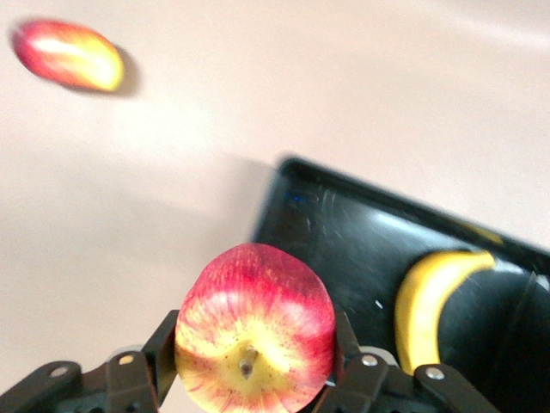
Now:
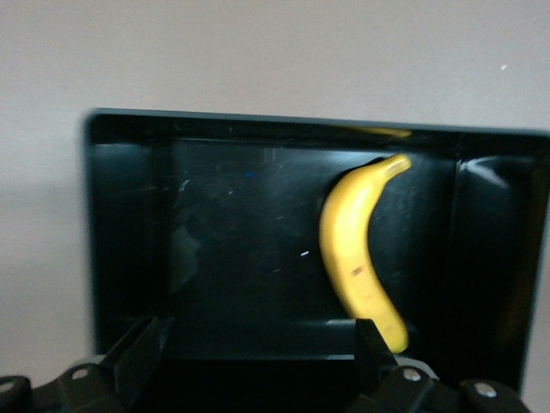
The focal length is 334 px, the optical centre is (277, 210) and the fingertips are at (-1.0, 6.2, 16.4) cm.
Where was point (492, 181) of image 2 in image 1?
out of view
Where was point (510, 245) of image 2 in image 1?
out of view
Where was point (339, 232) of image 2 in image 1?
[418, 298]
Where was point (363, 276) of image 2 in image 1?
[428, 341]
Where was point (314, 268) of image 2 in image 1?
[383, 320]
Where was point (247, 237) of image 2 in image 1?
[337, 274]
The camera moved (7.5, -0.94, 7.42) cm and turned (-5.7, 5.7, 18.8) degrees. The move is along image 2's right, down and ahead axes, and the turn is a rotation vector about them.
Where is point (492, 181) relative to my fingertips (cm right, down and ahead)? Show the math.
Match in image 1: out of view, so can't triangulate
Estimated depth ≈ 29.2 cm
Right of the camera ≈ 19.0 cm
Down from the camera ≈ -2.5 cm
Offset = (right, down, depth) − fingertips = (19.0, -2.5, 29.2) − (-1.0, 6.2, 16.4) = (20.0, -8.7, 12.8) cm
If I closed now, would that point be between the fingertips? no
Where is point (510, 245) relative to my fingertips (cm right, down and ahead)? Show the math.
Match in image 1: out of view, so can't triangulate
Estimated depth ≈ 27.5 cm
Right of the camera ≈ 19.4 cm
Down from the camera ≈ 3.0 cm
Offset = (right, down, depth) − fingertips = (19.4, 3.0, 27.5) − (-1.0, 6.2, 16.4) = (20.4, -3.2, 11.1) cm
If I closed now, would that point be between the fingertips? no
